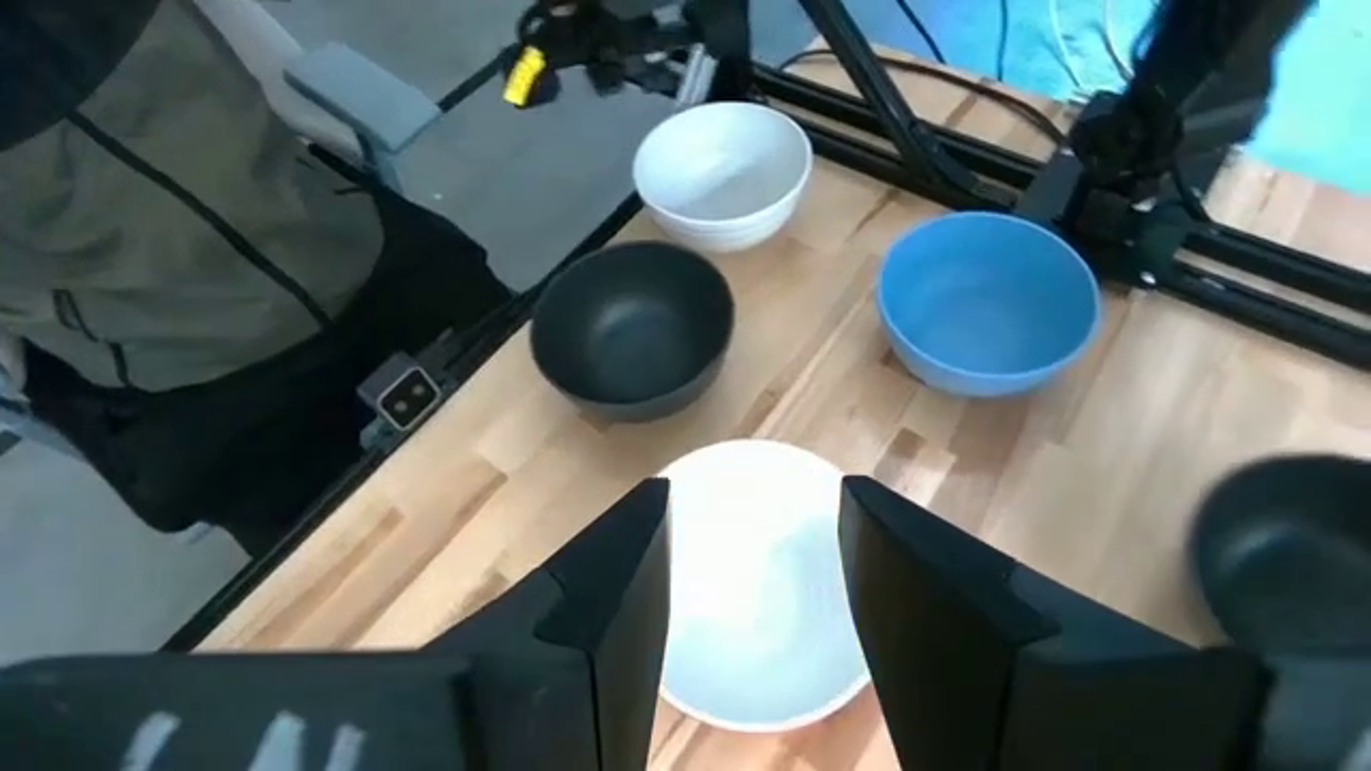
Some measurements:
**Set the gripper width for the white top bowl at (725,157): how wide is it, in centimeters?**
15

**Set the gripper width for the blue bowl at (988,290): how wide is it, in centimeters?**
15

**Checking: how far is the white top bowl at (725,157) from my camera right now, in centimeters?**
64

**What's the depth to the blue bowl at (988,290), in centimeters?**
55

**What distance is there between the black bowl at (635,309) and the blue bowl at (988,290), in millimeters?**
282

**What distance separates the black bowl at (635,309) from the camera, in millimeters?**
564

